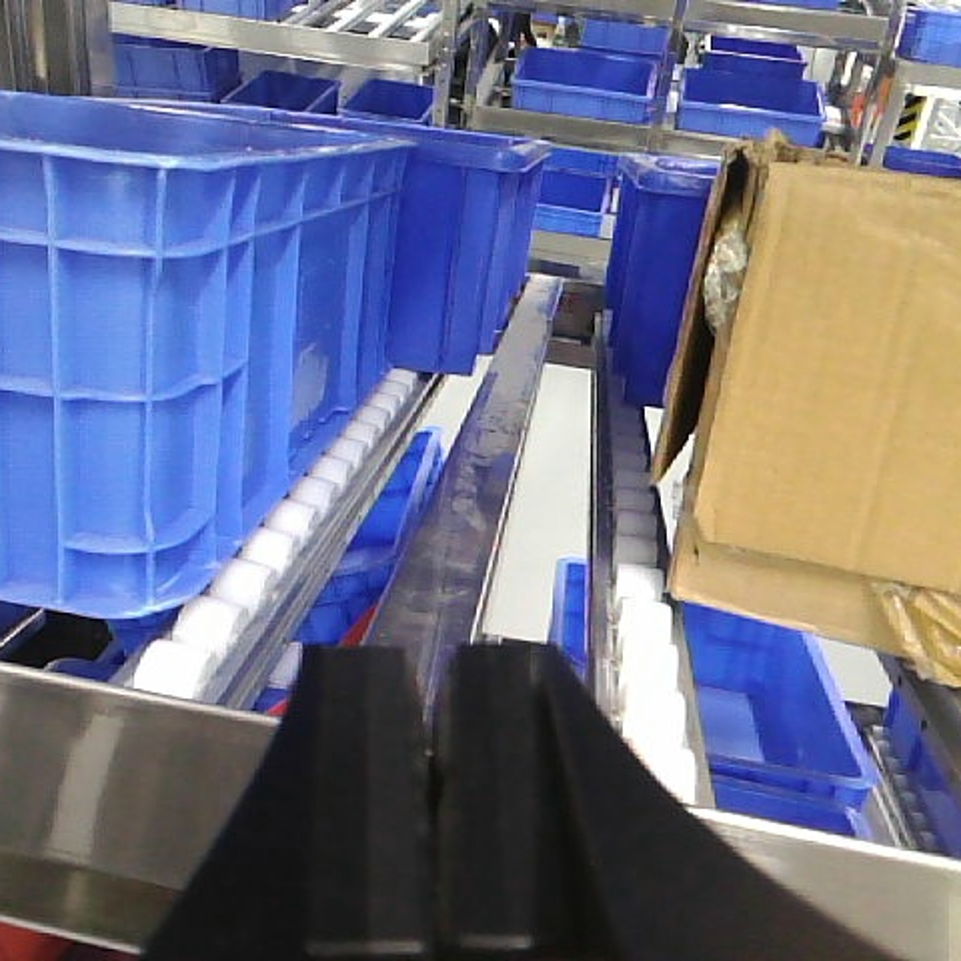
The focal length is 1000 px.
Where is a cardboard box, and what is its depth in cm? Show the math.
Pixel: (879, 383)
Endpoints: (848, 641), (933, 177)
Span in the image = sqrt((933 - 848)^2 + (641 - 177)^2) = 472 px
Physical span ≈ 19.5 cm
Distance = focal length * physical span / span in the image = 1000 * 19.5 / 472 = 41.3 cm
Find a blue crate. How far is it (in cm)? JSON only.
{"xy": [71, 323], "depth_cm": 33.3}
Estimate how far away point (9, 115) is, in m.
0.725
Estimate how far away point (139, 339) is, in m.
0.338
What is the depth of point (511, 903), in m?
0.076
